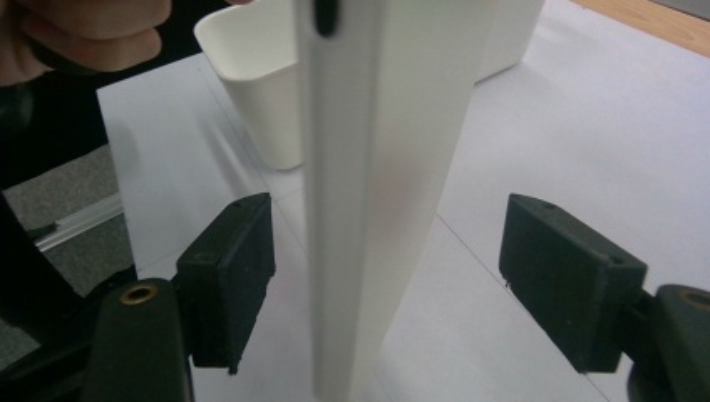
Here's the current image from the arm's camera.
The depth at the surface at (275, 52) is 30.9cm.
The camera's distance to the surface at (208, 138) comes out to 33.1cm.
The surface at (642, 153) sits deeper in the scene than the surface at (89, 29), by 15.0cm.
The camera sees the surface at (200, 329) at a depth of 7.2cm.
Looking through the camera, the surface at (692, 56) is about 32.8cm away.
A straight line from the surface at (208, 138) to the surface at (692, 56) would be 44.5cm long.
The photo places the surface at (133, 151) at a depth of 33.0cm.
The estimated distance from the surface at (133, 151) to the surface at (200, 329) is 31.8cm.
